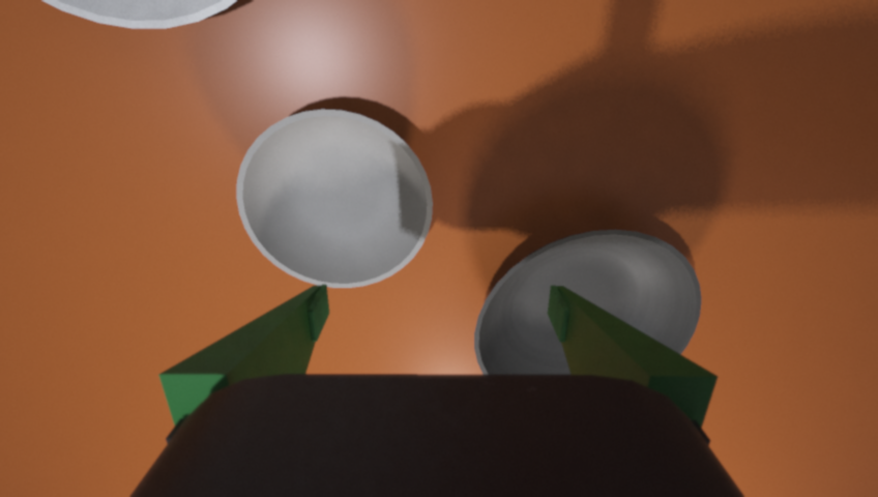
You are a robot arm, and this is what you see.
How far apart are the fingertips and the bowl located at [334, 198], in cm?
12.2cm.
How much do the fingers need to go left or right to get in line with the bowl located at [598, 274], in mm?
105mm to the right.
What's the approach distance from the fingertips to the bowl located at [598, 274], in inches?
4.9in.
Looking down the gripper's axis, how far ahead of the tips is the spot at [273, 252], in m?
0.086m.
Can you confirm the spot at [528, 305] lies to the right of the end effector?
Yes.
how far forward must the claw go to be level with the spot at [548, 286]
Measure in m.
0.123m.
